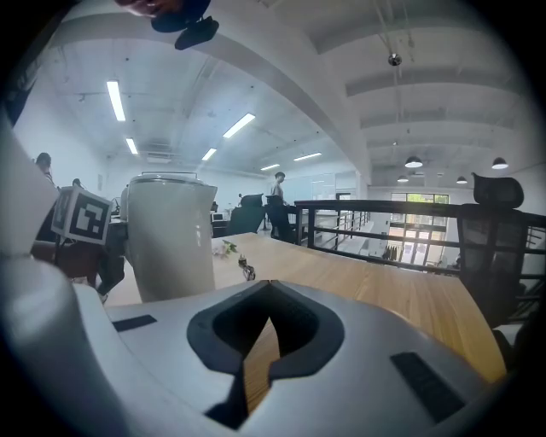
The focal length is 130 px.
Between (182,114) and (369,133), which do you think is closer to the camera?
(182,114)

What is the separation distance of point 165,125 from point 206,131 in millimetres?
1428

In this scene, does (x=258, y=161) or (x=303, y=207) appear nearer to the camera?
(x=303, y=207)

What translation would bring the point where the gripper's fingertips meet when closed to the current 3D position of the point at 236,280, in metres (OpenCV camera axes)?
(-0.112, 0.154, 0.284)

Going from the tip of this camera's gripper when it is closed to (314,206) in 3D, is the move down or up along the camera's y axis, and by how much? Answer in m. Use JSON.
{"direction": "up", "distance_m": 0.142}

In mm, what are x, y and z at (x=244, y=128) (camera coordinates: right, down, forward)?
(-1017, -3163, 4018)

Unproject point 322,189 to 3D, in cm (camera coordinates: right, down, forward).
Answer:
(241.7, -136.4, 594.8)

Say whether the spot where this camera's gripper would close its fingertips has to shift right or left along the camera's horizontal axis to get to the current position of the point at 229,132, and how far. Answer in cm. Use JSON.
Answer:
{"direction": "left", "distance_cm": 109.3}

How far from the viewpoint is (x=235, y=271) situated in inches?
17.50

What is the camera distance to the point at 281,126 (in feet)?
13.038

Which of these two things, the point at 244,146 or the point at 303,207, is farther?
the point at 244,146

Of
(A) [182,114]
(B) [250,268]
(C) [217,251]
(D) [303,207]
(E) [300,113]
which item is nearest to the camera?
(B) [250,268]

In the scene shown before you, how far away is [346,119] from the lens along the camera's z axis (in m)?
2.107

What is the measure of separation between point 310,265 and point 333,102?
253.1 cm

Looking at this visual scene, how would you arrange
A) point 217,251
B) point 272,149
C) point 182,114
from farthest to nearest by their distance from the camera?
point 272,149 > point 182,114 > point 217,251

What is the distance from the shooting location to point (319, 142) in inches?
199.24

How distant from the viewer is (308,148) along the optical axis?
18.036ft

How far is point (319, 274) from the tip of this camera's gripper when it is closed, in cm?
38.8

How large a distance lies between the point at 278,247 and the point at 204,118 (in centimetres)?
454.1

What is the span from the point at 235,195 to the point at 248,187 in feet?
2.930

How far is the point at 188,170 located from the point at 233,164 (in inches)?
87.49

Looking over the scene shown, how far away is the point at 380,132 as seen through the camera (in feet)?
10.588

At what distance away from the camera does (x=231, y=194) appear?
21.502ft

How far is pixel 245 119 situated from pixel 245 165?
4.485 metres

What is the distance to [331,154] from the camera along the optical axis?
207.74 inches

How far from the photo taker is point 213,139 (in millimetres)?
4492

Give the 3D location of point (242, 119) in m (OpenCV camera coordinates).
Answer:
(-0.647, -2.099, 2.336)
